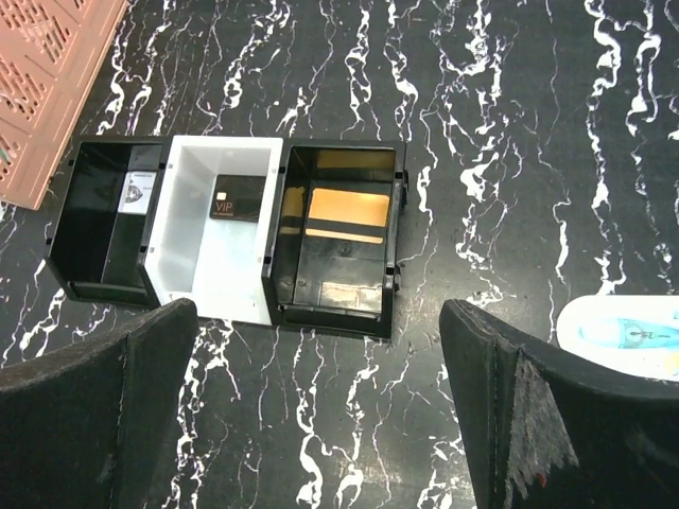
> In the camera's image, would moving the gold card @ (345, 212) straight to the right head it toward the black card @ (236, 197)?
No
> To tow the black card @ (236, 197) closer to the centre of the photo, which side of it should the rope be tied to, left or right?
Right
> Approaching the gold card @ (345, 212) to sweep it over to the white card @ (133, 193): come at it from the left or right, in camera terms?
Right
